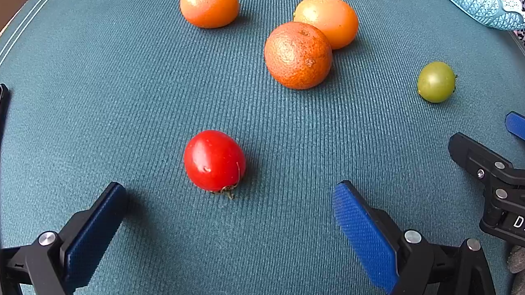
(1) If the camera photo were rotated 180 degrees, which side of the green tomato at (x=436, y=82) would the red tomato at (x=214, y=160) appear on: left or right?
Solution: right
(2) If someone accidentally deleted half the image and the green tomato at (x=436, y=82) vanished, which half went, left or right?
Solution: right
